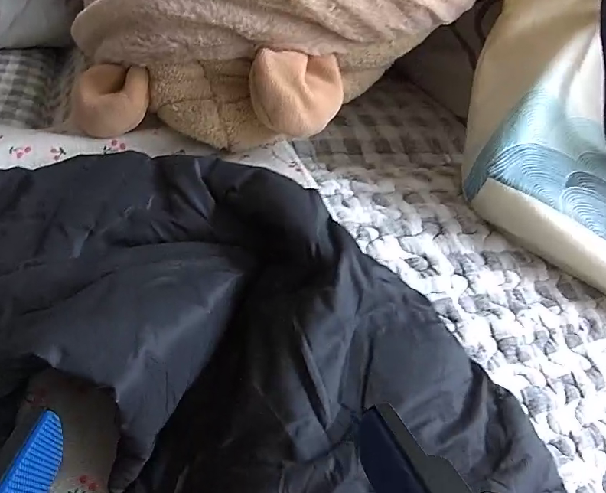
The tote bag near x=584, y=116 appears at a camera distance of 32.8 cm.
Measured point to point, point x=525, y=114 and the tote bag near x=584, y=116 are 6.2 cm apart.
Relative to the camera, point x=525, y=114 sits at a depth of 32.4 cm.
